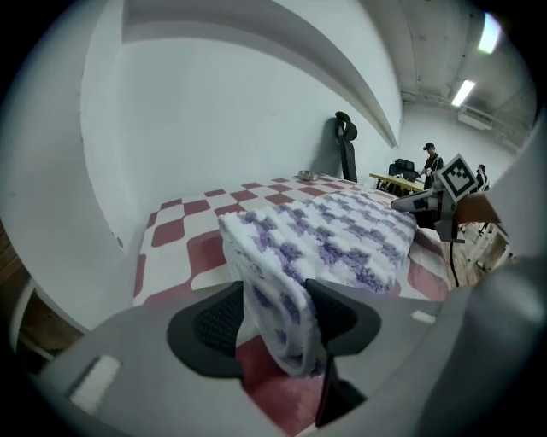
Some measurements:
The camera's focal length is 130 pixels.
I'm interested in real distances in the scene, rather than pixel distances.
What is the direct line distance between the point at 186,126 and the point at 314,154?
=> 0.684 m
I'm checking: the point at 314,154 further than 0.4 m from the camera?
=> Yes
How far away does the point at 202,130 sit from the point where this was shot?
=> 0.344 m
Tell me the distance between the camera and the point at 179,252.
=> 0.167 m
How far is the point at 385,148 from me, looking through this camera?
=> 1.851 m
